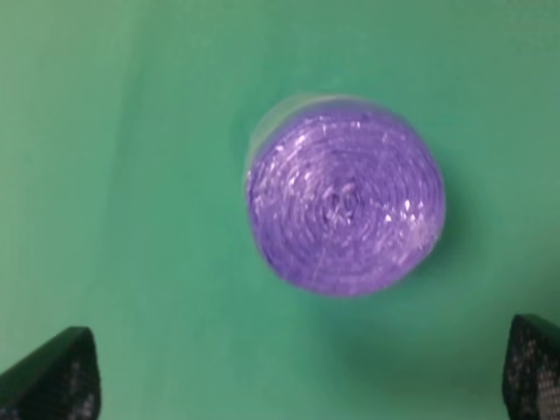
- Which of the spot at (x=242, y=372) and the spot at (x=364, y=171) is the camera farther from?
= spot at (x=242, y=372)
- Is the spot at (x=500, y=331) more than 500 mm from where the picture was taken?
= no
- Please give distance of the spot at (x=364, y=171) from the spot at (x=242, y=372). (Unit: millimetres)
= 191
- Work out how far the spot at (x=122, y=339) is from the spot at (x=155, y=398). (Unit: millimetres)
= 42
